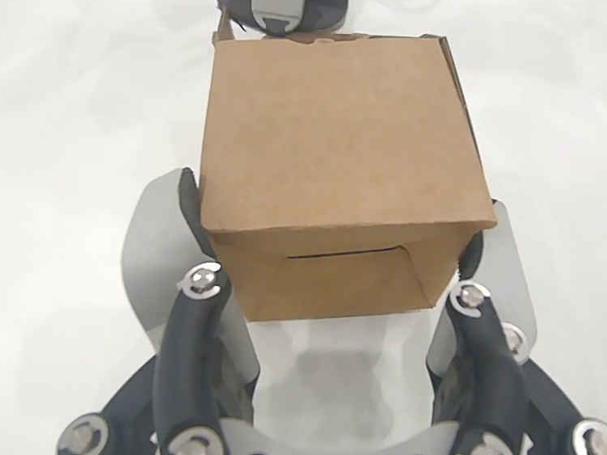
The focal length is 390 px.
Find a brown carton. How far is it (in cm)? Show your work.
Pixel: (339, 132)
Edge pixels: (200, 183), (483, 168)
Span in pixels = √((483 − 200)² + (183 − 168)²) = 283 px
True span ≈ 7.9 cm
Depth = focal length × true span / span in pixels = 390 × 7.9 / 283 = 10.9 cm
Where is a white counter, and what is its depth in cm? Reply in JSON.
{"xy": [6, 156], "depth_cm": 19.9}
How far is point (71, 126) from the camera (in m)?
0.212
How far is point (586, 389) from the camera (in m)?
0.163
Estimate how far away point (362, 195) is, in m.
0.103
